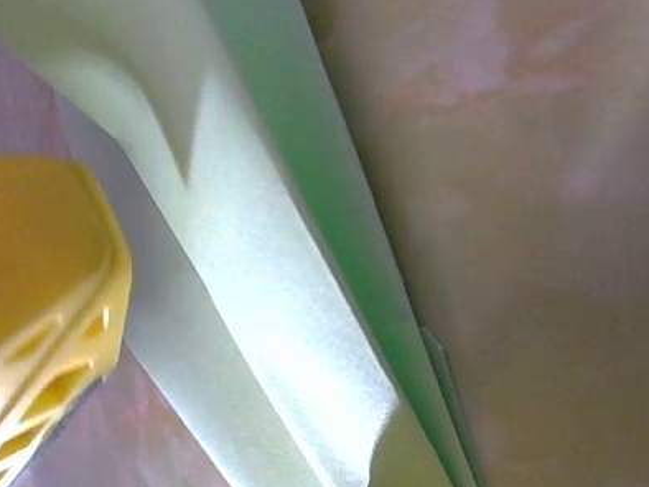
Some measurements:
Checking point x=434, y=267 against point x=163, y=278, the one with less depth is point x=434, y=267.
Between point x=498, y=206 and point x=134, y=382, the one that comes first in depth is point x=498, y=206.
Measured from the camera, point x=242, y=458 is 12cm away.
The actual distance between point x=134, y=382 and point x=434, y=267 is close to 11cm.
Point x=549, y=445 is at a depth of 6cm.
